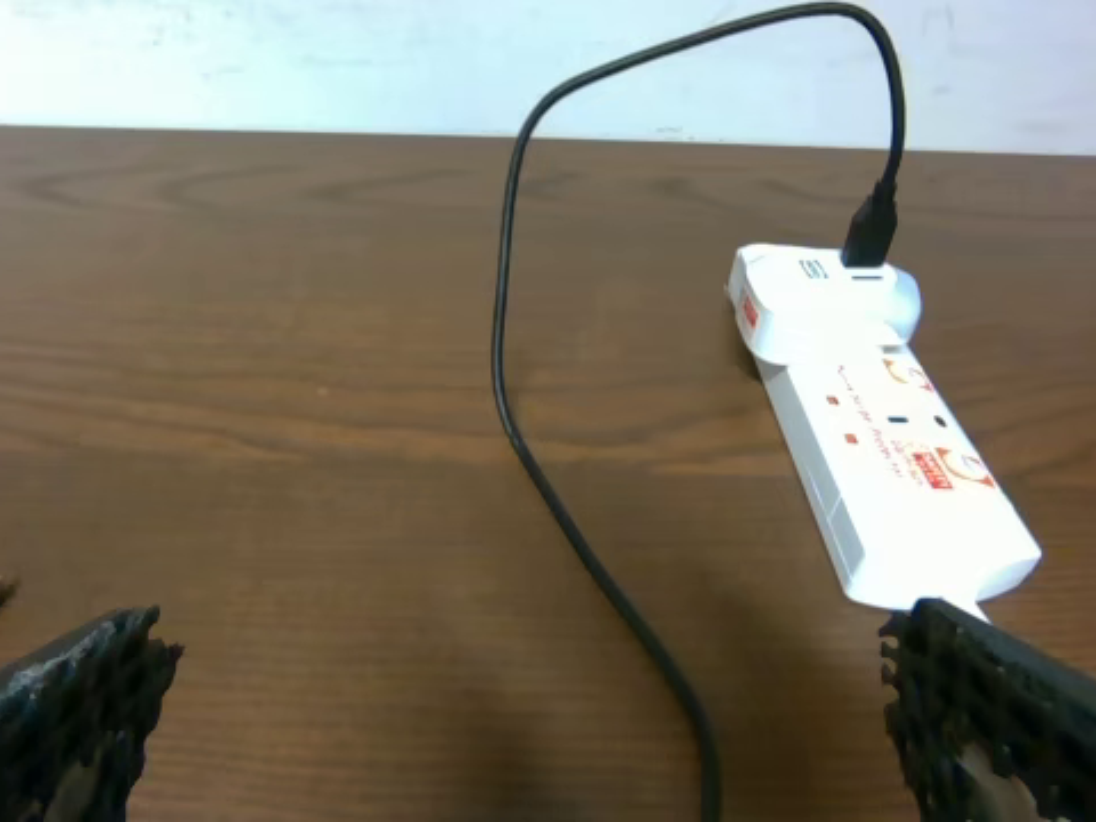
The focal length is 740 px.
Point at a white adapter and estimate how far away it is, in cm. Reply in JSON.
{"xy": [925, 537], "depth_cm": 23.5}
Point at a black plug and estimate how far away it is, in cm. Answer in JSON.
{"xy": [875, 220], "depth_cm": 29.8}
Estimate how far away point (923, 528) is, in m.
0.236
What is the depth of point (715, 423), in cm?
31.5
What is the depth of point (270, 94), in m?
0.552
